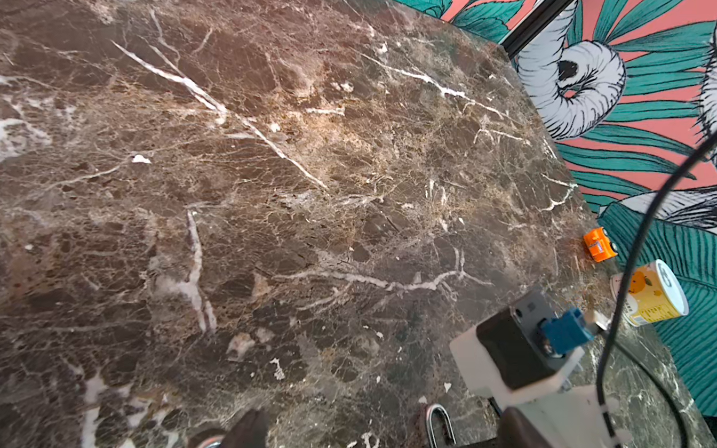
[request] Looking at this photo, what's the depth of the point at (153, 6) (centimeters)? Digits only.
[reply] 28.0
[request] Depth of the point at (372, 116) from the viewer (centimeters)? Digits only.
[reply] 37.3
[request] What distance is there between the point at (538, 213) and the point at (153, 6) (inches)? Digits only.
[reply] 18.7
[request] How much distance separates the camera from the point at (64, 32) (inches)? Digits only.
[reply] 9.3
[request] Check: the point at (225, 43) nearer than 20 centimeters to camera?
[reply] No.
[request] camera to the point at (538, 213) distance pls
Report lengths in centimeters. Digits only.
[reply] 48.4
